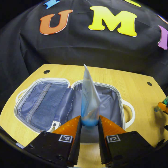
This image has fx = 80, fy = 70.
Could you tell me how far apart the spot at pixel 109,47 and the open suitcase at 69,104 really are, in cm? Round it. Approximately 48 cm.
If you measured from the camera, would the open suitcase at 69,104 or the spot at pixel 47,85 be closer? The open suitcase at 69,104.
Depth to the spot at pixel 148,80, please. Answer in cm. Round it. Approximately 46 cm.
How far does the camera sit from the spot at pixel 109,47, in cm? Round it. Approximately 44 cm.
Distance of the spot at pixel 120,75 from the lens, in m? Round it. Approximately 0.51 m.
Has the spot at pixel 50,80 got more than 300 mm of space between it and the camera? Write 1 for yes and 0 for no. 1
